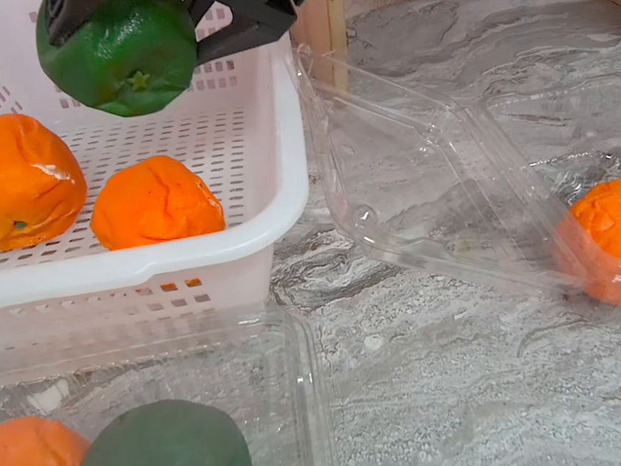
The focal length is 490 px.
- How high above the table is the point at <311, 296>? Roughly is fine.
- About 0 mm.
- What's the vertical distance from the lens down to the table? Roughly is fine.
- About 227 mm.
